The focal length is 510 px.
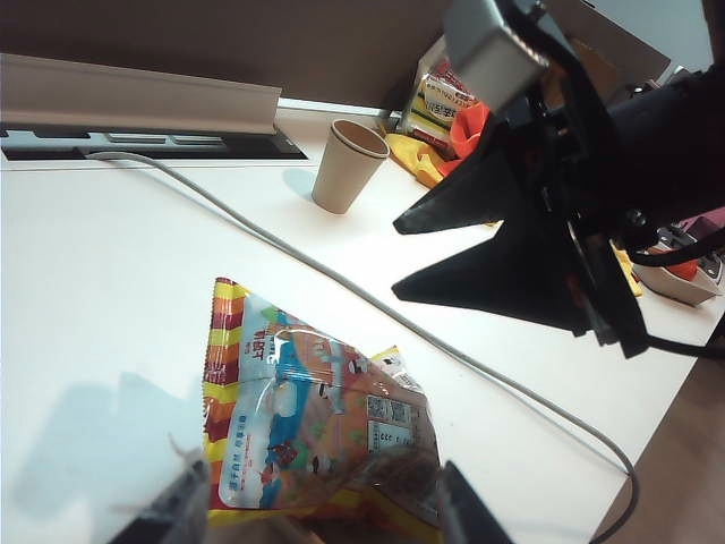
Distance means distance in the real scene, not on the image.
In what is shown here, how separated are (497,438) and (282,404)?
292 millimetres

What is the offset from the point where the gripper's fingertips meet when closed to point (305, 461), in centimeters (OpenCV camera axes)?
(-2.4, 5.7, 16.4)

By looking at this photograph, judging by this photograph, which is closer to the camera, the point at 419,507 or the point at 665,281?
the point at 419,507

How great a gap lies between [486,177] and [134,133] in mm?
483

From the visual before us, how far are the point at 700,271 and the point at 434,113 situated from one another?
63.2cm

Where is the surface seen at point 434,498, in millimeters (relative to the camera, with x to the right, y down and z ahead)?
(40, 143, 329)

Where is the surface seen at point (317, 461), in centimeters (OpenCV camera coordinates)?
(-2.8, 9.6, 26.3)

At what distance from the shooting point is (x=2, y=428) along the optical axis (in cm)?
30.4

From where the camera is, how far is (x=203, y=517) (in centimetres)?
9.5

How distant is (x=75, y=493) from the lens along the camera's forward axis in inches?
11.68

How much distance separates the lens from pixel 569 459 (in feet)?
1.689

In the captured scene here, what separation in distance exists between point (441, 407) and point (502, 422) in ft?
0.233

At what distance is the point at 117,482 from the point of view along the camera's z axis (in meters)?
0.311

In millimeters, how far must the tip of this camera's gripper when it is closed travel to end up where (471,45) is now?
154

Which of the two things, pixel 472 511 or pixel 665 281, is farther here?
pixel 665 281

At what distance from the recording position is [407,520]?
32.3 cm

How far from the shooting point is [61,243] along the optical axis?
0.427 meters

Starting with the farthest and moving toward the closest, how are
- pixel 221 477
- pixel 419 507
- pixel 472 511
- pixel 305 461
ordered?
pixel 419 507 → pixel 305 461 → pixel 221 477 → pixel 472 511

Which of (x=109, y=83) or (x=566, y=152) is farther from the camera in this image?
(x=109, y=83)

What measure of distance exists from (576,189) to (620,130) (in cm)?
2.9

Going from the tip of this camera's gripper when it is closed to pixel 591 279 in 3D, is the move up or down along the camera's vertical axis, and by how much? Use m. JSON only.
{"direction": "up", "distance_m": 0.036}

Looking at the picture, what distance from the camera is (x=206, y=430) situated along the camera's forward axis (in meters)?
0.260

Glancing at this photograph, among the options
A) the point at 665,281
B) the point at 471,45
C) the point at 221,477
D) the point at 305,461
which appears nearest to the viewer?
the point at 471,45

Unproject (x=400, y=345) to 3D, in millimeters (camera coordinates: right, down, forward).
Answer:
(29, 74, 528)

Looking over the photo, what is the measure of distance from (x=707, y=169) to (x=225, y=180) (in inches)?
20.11

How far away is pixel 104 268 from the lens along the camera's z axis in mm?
429

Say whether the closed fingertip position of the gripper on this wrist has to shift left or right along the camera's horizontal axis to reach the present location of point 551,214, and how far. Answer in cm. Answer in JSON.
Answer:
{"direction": "right", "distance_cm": 7.9}
